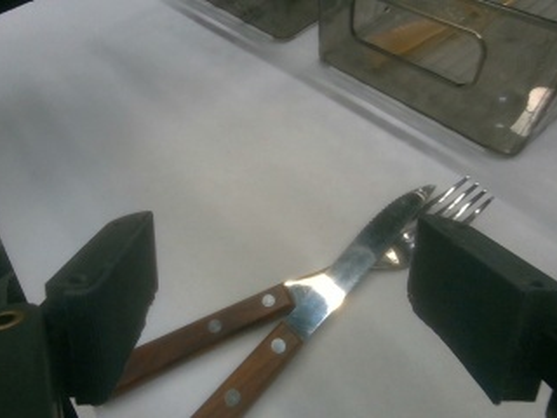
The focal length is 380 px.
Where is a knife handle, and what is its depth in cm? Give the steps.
Pixel: (234, 396)
Edges: (237, 368), (262, 391)
Size in pixels = sqrt((262 - 237)^2 + (391 - 368)^2) = 34 px
Actual size: about 1.4 cm
Distance = focal length * actual size / size in pixels = 380 * 1.4 / 34 = 15.6 cm
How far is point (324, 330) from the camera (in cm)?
17.0
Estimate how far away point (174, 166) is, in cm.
24.3
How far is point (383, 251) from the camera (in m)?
0.182
